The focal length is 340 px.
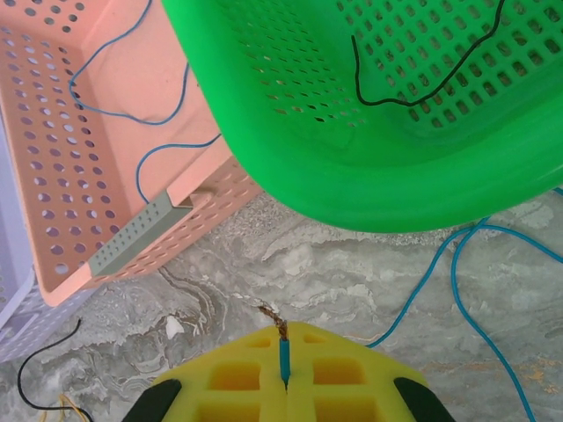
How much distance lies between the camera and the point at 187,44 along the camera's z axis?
0.436 ft

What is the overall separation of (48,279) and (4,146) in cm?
36.2

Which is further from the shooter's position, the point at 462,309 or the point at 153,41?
the point at 153,41

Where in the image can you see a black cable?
(432, 93)

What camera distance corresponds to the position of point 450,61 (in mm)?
166

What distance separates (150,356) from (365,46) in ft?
0.95

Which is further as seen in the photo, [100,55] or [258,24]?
[100,55]

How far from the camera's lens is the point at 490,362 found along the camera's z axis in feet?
0.52

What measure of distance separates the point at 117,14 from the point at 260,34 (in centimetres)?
25.9

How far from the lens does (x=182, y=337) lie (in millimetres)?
273

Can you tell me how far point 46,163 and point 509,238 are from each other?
32.2 centimetres

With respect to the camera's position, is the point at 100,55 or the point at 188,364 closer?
the point at 188,364

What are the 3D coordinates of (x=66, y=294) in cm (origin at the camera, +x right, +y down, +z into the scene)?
(-13.4, 5.1, 21.1)

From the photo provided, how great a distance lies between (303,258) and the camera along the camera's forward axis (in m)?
0.21

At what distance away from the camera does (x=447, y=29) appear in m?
0.17

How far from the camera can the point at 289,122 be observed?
0.12m

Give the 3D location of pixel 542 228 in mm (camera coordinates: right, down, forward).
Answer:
(114, 7, 149)

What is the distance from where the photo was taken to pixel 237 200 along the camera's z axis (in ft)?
0.72

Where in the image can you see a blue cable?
(132, 118)
